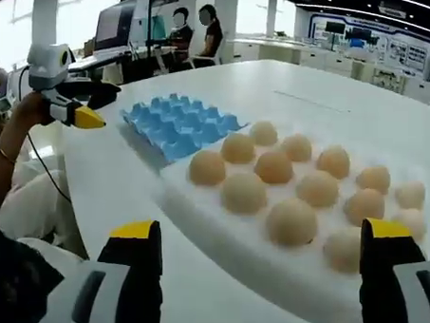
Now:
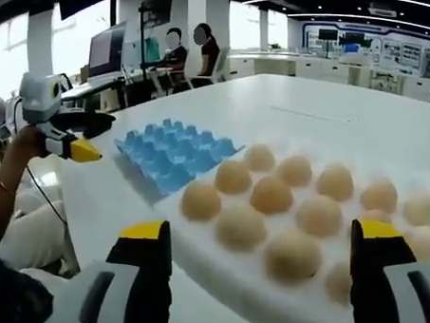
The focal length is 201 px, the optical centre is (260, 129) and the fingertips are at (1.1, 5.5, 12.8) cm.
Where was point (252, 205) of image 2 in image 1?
[256, 175]
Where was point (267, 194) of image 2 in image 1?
[270, 166]
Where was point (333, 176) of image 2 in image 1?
[332, 156]
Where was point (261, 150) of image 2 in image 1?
[266, 127]
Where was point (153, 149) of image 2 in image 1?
[160, 120]
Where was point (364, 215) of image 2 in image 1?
[360, 194]
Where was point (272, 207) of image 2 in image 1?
[274, 178]
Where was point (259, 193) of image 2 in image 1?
[262, 165]
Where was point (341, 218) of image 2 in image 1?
[338, 194]
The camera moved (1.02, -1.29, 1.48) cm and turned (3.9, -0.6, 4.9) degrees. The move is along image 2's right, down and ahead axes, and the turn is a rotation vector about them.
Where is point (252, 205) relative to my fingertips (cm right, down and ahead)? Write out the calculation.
Match in image 1: (256, 175)
Lens distortion: too large to triangulate
Estimated depth ≈ 19.2 cm
Right of the camera ≈ -0.7 cm
Down from the camera ≈ 7.7 cm
From the fingertips = (right, down, depth) − fingertips = (-0.7, 7.7, 19.2) − (1.1, 5.5, 12.8) = (-1.8, 2.2, 6.4) cm
Between the fingers? no
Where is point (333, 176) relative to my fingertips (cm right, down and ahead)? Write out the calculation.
Match in image 1: (332, 156)
Lens distortion: too large to triangulate
Estimated depth ≈ 20.8 cm
Right of the camera ≈ 8.1 cm
Down from the camera ≈ 5.2 cm
From the fingertips = (right, down, depth) − fingertips = (8.1, 5.2, 20.8) − (1.1, 5.5, 12.8) = (7.0, -0.3, 8.0) cm
Between the fingers? no
